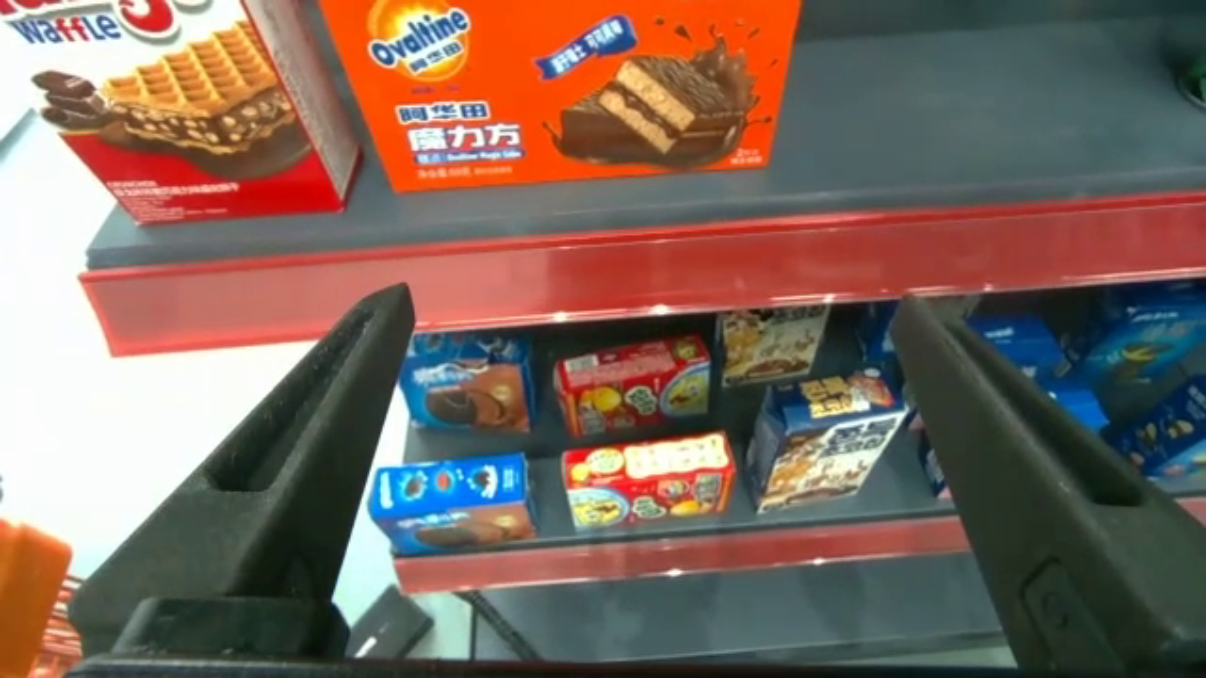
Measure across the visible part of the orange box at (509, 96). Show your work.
Actual span: about 17.8 cm
Endpoints: (357, 96), (781, 96)
Span in the image = 781 - 357 = 424 px
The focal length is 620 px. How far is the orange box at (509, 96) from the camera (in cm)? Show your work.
Depth = focal length * actual span / span in the image = 620 * 17.8 / 424 = 26.0 cm
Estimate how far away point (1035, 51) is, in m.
0.34
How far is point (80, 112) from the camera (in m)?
0.24
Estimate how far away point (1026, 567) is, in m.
0.09
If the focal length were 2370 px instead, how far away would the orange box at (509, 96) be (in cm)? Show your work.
Depth = focal length * actual span / span in the image = 2370 * 17.8 / 424 = 99.5 cm
